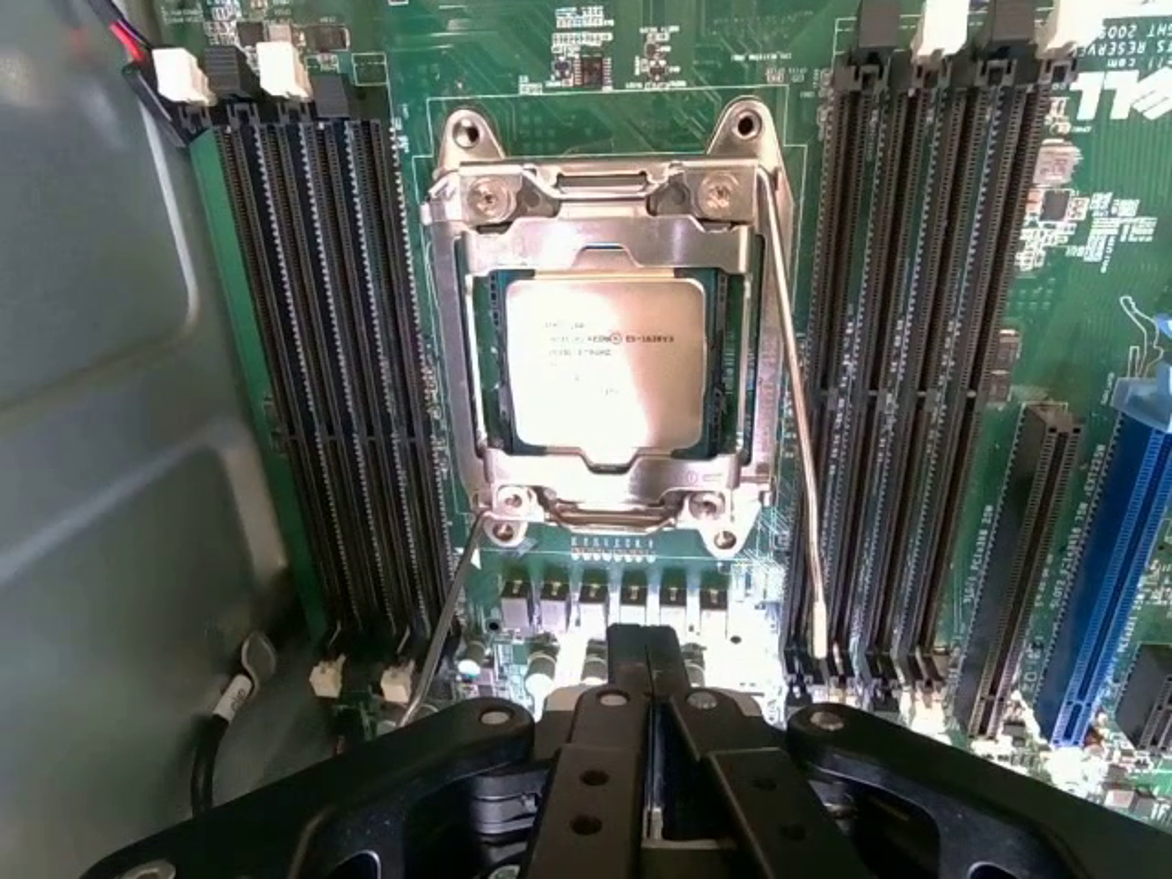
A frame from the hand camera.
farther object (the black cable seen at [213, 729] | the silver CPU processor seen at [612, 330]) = black cable
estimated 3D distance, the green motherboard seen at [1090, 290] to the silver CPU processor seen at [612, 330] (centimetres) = 9.9
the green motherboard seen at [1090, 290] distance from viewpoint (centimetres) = 14.6
